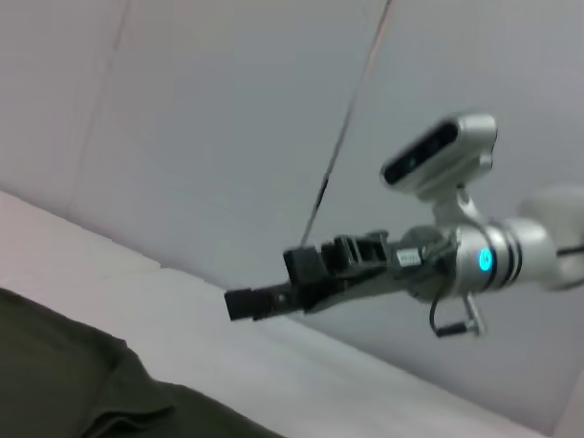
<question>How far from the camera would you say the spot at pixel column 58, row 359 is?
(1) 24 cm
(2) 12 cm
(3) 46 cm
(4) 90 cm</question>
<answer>3</answer>
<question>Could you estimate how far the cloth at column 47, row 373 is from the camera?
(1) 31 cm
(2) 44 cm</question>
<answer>2</answer>
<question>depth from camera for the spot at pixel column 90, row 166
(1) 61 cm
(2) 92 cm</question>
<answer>2</answer>
